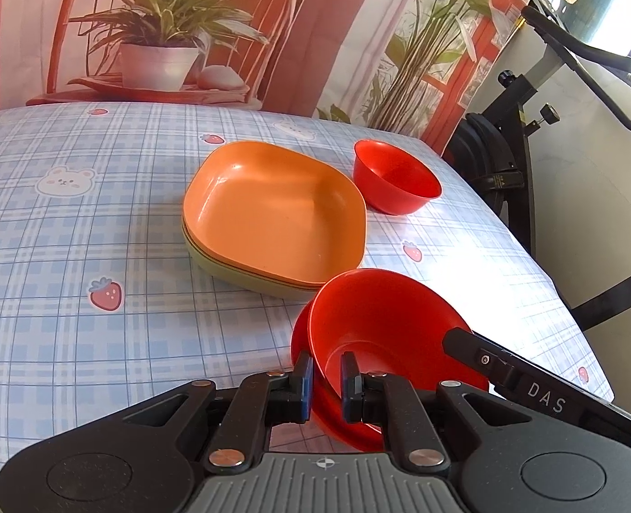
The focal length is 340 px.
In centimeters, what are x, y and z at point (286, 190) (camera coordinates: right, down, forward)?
(-2.8, -6.3, 32.0)

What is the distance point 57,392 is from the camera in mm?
147

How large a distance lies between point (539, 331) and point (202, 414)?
41.6 centimetres

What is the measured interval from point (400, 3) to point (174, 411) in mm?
714

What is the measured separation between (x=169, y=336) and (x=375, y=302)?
13.6 centimetres

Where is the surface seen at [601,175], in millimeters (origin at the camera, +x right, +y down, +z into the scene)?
(865, -264, 734)

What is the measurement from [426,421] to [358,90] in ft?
2.311

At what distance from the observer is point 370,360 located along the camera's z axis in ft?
0.665

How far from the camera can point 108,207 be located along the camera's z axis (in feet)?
0.851

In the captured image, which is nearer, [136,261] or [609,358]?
[136,261]

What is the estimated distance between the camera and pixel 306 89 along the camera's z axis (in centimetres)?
62.3

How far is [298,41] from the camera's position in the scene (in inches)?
20.98

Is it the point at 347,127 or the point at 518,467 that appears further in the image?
the point at 347,127

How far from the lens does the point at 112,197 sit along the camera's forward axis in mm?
269

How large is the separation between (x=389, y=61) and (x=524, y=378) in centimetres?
67.2

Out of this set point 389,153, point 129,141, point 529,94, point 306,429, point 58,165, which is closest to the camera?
point 306,429

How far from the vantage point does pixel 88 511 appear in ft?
0.114

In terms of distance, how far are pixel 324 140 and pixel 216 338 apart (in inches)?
14.18

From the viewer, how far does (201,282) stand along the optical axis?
242mm

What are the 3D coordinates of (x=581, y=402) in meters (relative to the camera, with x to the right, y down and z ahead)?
(0.103, 0.055, 0.091)

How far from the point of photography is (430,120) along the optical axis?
745 mm

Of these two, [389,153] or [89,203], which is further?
[389,153]

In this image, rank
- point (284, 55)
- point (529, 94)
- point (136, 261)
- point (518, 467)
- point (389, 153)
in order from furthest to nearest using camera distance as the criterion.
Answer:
point (529, 94) → point (284, 55) → point (389, 153) → point (136, 261) → point (518, 467)
